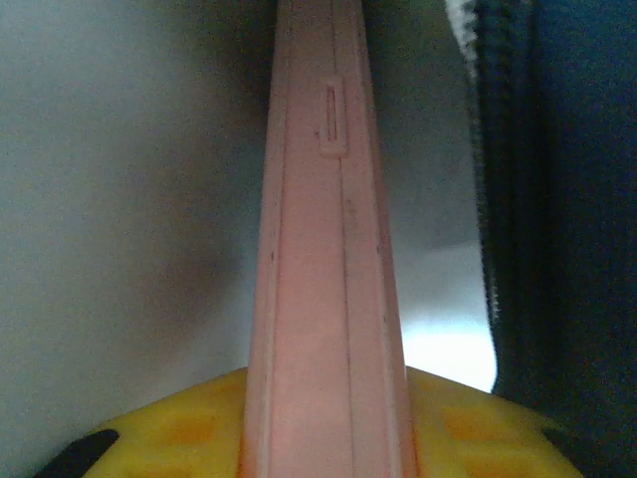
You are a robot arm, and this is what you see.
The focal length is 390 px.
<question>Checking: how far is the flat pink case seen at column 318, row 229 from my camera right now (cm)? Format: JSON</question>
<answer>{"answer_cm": 8.1}</answer>
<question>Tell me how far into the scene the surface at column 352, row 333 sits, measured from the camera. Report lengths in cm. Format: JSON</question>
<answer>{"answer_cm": 7.2}</answer>
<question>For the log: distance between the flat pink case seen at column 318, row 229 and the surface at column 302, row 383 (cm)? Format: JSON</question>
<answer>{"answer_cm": 3.0}</answer>
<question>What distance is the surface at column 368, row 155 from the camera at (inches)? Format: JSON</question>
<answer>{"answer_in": 3.5}</answer>
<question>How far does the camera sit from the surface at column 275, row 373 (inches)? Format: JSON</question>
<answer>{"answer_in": 2.7}</answer>
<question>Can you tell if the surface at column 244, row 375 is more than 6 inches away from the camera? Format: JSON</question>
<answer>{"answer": false}</answer>
